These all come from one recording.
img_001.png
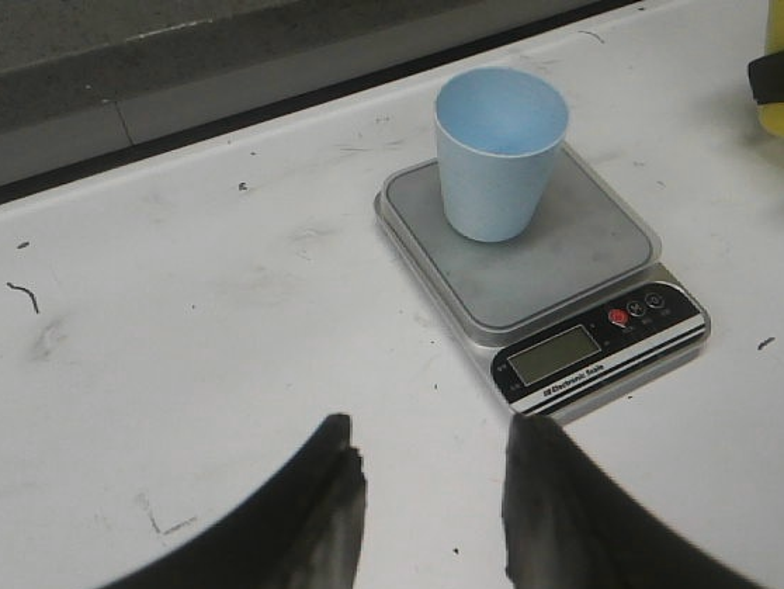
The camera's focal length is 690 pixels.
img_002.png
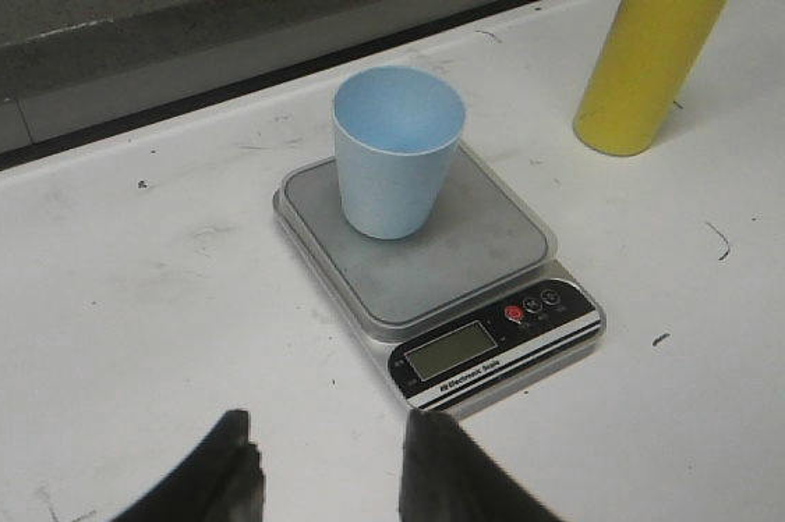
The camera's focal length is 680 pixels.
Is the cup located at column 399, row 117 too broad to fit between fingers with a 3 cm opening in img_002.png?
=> Yes.
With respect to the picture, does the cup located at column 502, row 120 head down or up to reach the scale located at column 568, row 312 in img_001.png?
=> Down.
